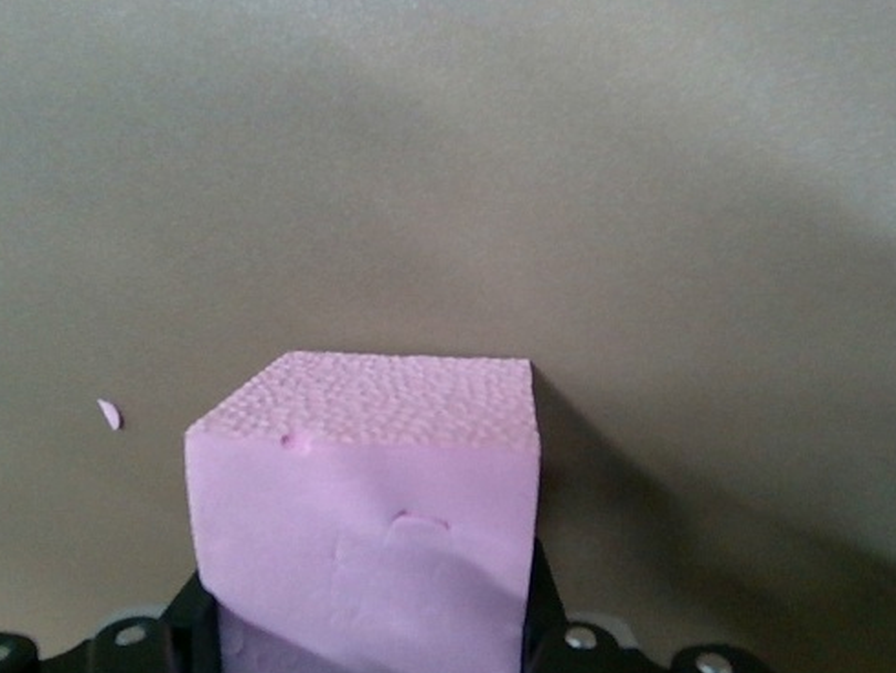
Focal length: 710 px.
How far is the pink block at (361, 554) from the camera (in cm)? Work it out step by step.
Real span ≈ 5.4 cm
Edge pixels: (196, 554), (529, 554)
Span in pixels = 529 − 196 = 333 px
Depth = focal length × real span / span in pixels = 710 × 5.4 / 333 = 11.5 cm
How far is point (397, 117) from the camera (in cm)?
16.1
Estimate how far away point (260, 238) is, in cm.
17.1
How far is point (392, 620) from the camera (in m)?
0.11
